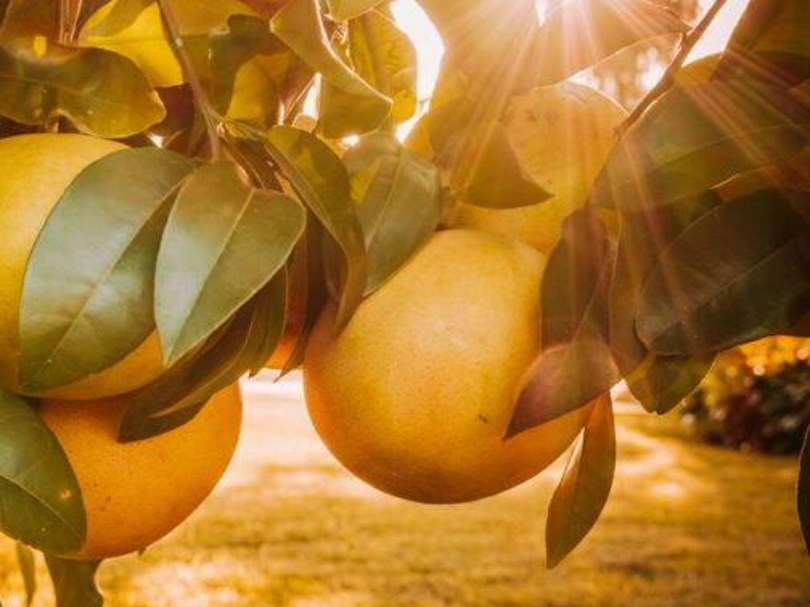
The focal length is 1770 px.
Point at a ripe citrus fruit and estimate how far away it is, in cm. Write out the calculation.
Pixel: (437, 374)
Edges: (389, 493), (495, 236)
Apparent size = √((495 - 389)² + (493 - 236)²) = 278 px
True size ≈ 10.4 cm
Distance from the camera = focal length · true size / apparent size = 1770 · 10.4 / 278 = 66.2 cm
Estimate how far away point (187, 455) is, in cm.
67.6
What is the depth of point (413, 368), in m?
0.659
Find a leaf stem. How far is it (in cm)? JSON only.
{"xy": [166, 18], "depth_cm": 63.5}
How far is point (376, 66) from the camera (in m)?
0.717
